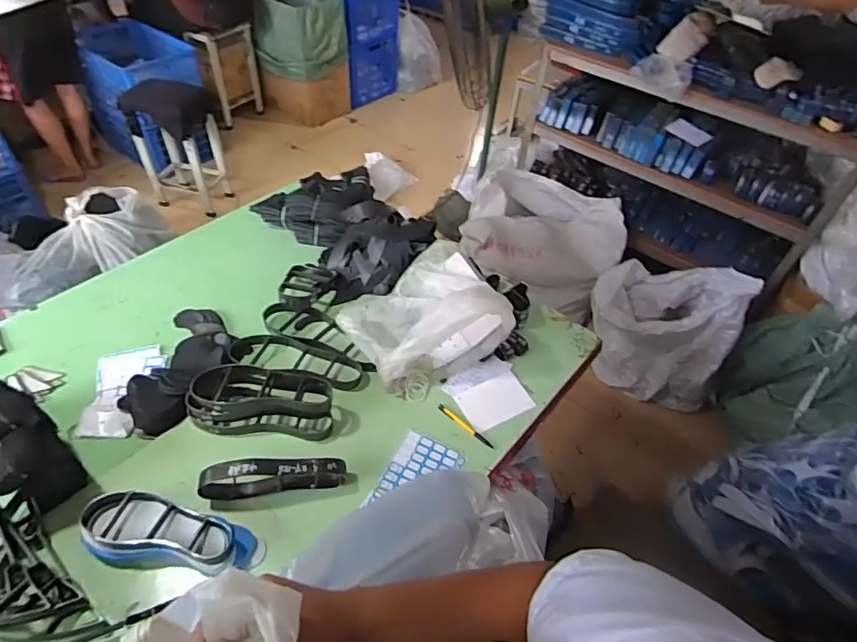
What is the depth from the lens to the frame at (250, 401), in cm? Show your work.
Edges: (185, 396), (332, 405)
Physical size across the view ≈ 29.2 cm
Size in pixels = √((332 - 185)² + (405 - 396)²) = 147 px
Focal length ≈ 510 px
Distance = focal length × physical size / size in pixels = 510 × 29.2 / 147 = 101.3 cm
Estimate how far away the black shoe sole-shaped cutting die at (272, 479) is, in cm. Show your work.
Edges: (198, 485), (346, 466)
Physical size across the view ≈ 26.6 cm
Size in pixels = √((346 - 198)² + (485 - 466)²) = 149 px
Distance = focal length × physical size / size in pixels = 510 × 26.6 / 149 = 91.0 cm
